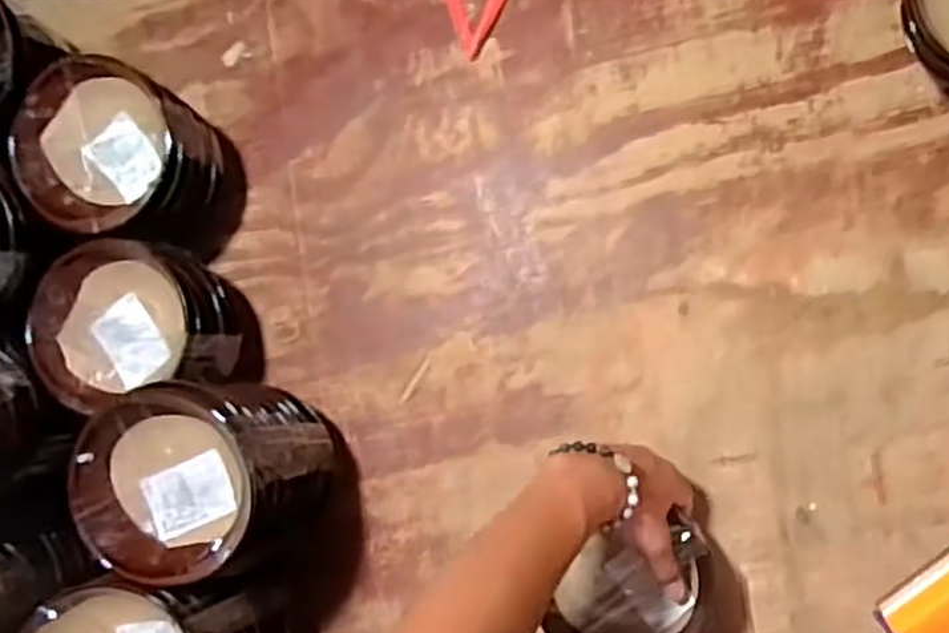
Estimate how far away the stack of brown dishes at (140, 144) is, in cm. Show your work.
Endpoints: (8, 158), (240, 158)
Actual span ≈ 20.6 cm
Span in the image = 240 − 8 = 232 px
Focal length ≈ 860 px
Distance = focal length × actual span ÷ span in the image = 860 × 20.6 ÷ 232 = 76.4 cm
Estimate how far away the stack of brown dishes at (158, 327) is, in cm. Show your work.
Endpoints: (25, 330), (258, 330)
Actual span ≈ 20.5 cm
Span in the image = 258 − 25 = 233 px
Distance = focal length × actual span ÷ span in the image = 860 × 20.5 ÷ 233 = 75.7 cm
